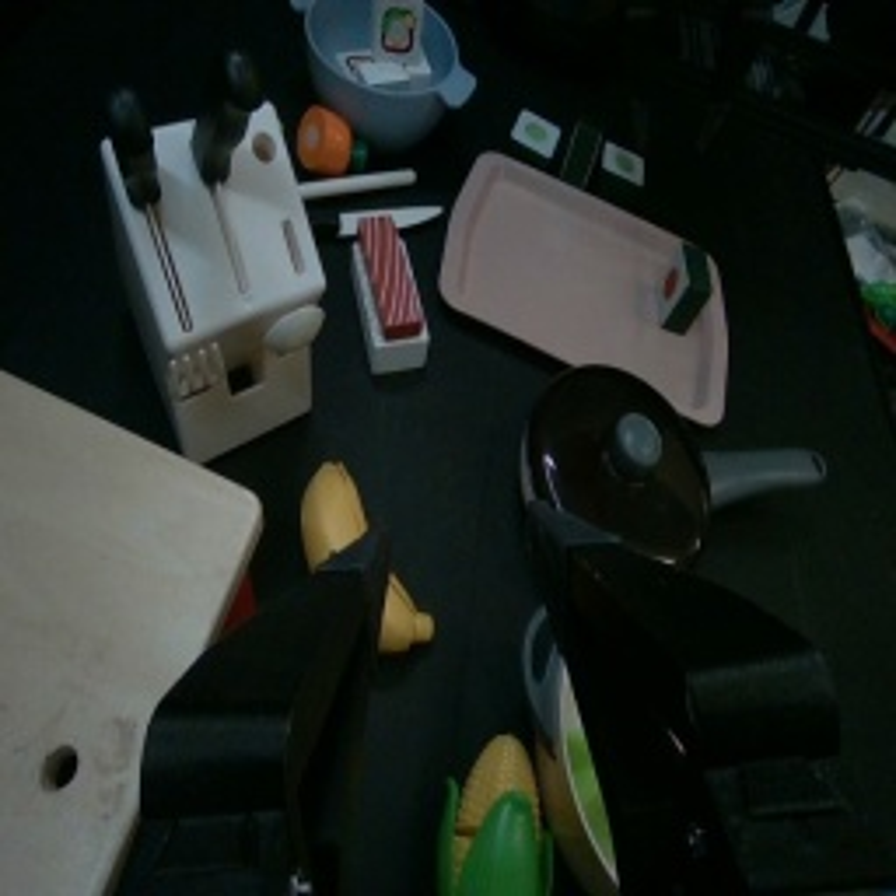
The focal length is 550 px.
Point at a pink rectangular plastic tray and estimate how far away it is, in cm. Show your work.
Pixel: (579, 292)
Opposite edges: (450, 219), (726, 348)
Size in pixels = √((726 - 450)² + (348 - 219)²) = 305 px
True size ≈ 22.8 cm
Depth = focal length × true size / size in pixels = 550 × 22.8 / 305 = 41.1 cm
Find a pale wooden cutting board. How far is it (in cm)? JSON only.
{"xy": [92, 579], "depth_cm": 18.2}
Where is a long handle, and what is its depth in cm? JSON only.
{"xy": [768, 474], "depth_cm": 34.4}
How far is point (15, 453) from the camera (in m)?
0.20
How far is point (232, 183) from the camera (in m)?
0.25
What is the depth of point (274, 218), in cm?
25.3
